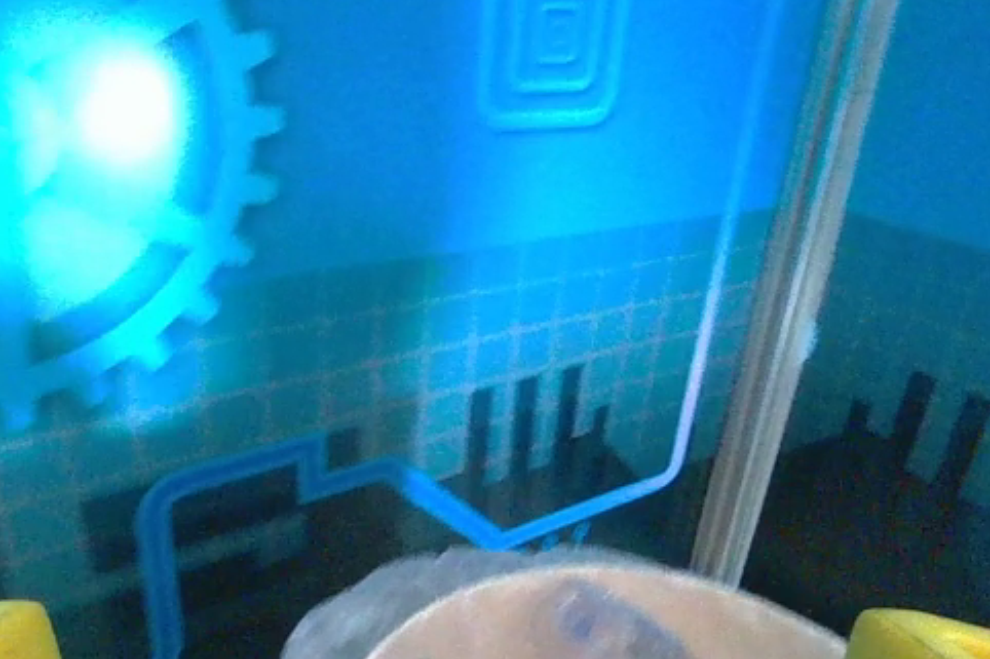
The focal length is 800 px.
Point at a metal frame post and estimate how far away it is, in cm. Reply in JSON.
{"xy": [806, 233], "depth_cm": 65.9}
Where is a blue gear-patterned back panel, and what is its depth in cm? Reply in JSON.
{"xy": [25, 130], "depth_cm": 35.3}
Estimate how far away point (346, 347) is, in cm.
49.3
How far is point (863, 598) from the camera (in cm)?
71.2
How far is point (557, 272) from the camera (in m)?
0.566
